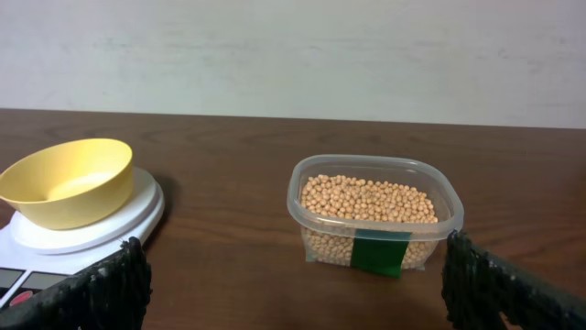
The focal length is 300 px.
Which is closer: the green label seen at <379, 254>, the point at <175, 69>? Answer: The green label seen at <379, 254>
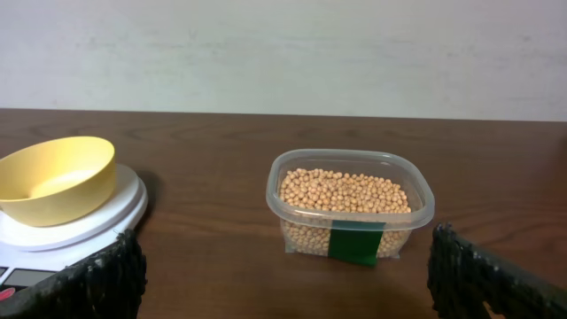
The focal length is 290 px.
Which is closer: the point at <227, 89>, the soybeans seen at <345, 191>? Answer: The soybeans seen at <345, 191>
